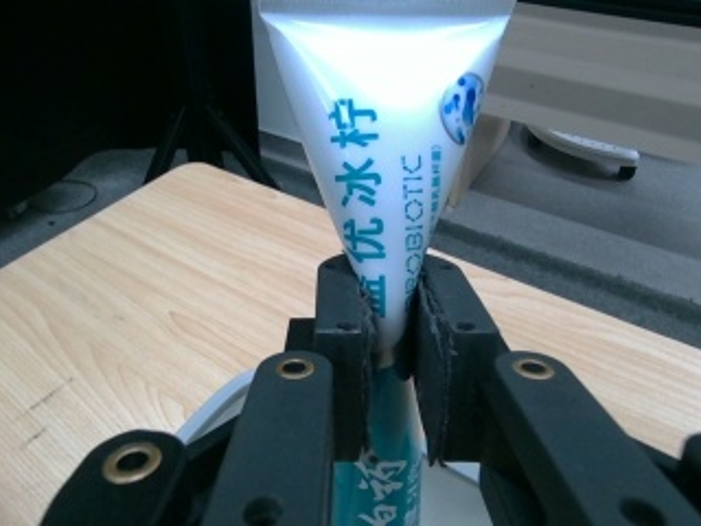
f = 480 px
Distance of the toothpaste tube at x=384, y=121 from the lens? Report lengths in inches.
About 3.0 in.
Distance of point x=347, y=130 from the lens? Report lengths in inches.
About 3.1 in.
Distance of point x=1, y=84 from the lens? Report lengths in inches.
About 45.8 in.
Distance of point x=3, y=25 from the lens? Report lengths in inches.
About 43.6 in.
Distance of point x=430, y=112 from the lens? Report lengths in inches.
About 3.0 in.
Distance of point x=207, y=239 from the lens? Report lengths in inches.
About 16.9 in.
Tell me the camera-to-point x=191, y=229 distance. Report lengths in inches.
About 17.4 in.
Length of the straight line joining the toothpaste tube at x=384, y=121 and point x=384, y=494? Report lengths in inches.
About 3.1 in.
